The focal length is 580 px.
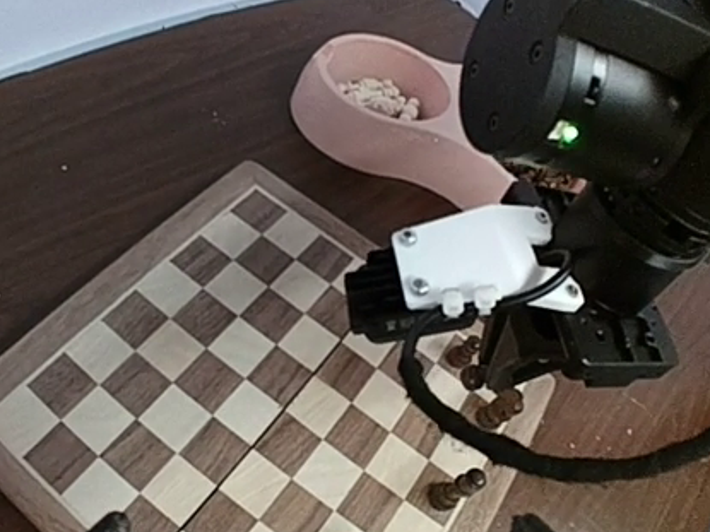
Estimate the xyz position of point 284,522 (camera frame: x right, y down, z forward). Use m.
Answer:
(-0.036, 0.138, 0.288)

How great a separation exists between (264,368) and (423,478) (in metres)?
0.116

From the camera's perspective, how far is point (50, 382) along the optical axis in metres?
0.290

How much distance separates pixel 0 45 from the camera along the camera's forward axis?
441mm

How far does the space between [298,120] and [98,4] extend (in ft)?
0.790

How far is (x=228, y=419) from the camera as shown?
0.313m

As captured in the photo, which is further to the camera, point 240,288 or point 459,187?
point 459,187

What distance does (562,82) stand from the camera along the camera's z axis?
5.55 inches

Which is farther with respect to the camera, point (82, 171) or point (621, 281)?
point (82, 171)

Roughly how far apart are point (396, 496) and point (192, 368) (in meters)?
0.140

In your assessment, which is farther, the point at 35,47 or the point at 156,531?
the point at 35,47

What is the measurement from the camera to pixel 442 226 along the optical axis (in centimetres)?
23.7

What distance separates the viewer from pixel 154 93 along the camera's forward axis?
1.587 ft

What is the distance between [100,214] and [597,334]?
33.9 cm

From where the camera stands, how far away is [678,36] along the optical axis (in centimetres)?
13.6

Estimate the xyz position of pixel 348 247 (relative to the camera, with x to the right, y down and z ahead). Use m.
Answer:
(-0.005, -0.013, 0.413)

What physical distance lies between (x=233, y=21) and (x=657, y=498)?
0.619 metres

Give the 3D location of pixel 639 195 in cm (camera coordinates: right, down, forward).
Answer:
(10.7, -2.6, 19.9)

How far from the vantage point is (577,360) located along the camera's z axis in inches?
8.51

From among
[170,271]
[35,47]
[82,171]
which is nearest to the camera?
[170,271]

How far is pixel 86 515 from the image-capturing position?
25.6 cm

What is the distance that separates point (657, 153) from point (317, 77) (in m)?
0.376

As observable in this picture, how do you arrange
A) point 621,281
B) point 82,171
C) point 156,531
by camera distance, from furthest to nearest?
point 82,171, point 156,531, point 621,281
